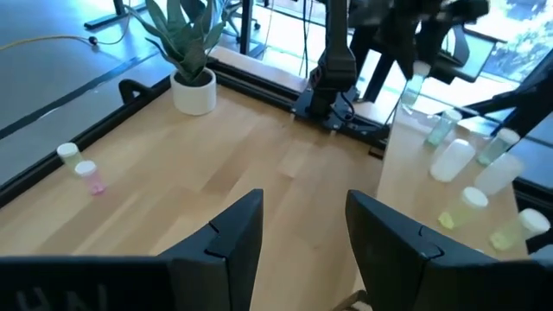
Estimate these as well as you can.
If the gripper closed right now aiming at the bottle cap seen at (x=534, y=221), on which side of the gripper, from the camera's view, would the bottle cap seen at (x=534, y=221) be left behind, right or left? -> right
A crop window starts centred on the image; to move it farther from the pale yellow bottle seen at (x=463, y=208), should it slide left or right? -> left
